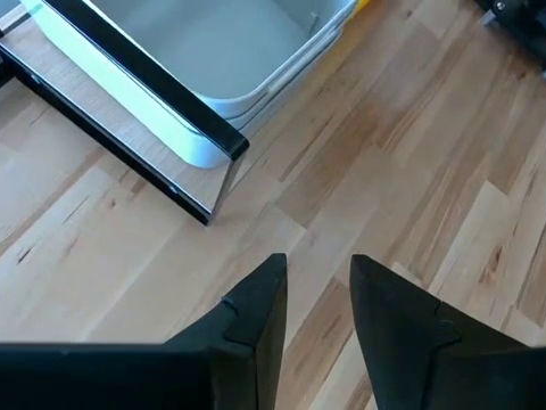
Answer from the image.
The depth at the spot at pixel 267,366 is 6.6 cm.
Of the spot at pixel 137,62 and the spot at pixel 107,158, the one farther from the camera is the spot at pixel 107,158.
The estimated depth of the spot at pixel 378,19 from the camera is 41.2 cm.
The depth of the spot at pixel 8,140 is 30.4 cm.
The spot at pixel 8,140 and the spot at pixel 107,158 sit about 7.5 cm from each other.
Relative to the camera, the spot at pixel 29,41 sits at a depth of 27.8 cm.
